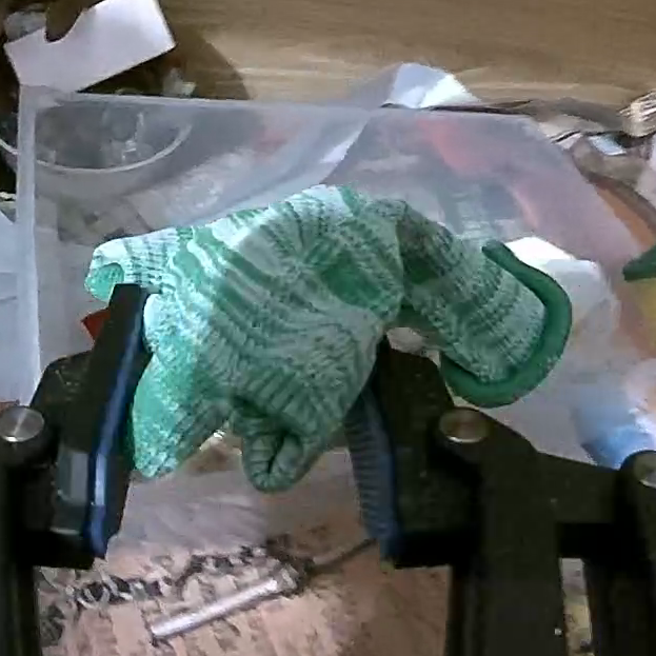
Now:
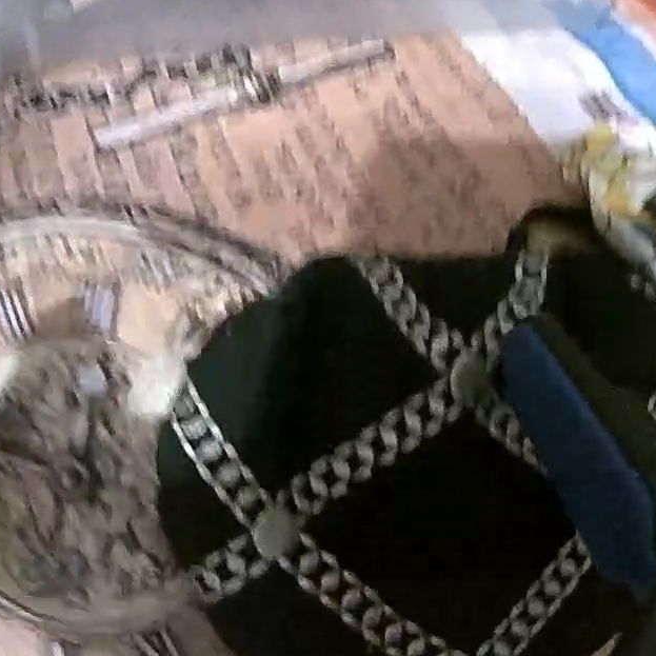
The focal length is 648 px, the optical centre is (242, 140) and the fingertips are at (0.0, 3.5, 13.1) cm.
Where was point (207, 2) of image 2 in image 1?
[248, 491]
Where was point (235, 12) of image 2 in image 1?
[273, 500]
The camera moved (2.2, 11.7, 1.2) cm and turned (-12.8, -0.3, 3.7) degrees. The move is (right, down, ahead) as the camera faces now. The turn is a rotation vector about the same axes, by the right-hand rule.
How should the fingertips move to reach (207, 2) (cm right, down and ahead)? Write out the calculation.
In image 1: (248, 491)
Lens distortion: too large to triangulate
Estimated depth ≈ 18.6 cm
Right of the camera = (x − centre x) × depth / focal length = (207 − 242) × 18.6 / 648 = -1.0 cm
Down from the camera = (y − centre y) × depth / focal length = (2 − 140) × 18.6 / 648 = -4.0 cm
From the fingertips = (right, down, depth) − fingertips = (-1.0, -4.0, 18.6) − (0.0, 3.5, 13.1) = (-1.0, -7.5, 5.5) cm
If I closed now, would that point be between the fingertips? no
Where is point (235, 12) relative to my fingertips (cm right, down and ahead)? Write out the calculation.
In image 1: (273, 500)
Lens distortion: too large to triangulate
Estimated depth ≈ 19.2 cm
Right of the camera = (x − centre x) × depth / focal length = (235 − 242) × 19.2 / 648 = -0.2 cm
Down from the camera = (y − centre y) × depth / focal length = (12 − 140) × 19.2 / 648 = -3.8 cm
From the fingertips = (right, down, depth) − fingertips = (-0.2, -3.8, 19.2) − (0.0, 3.5, 13.1) = (-0.2, -7.3, 6.1) cm
If I closed now, would that point be between the fingertips? no
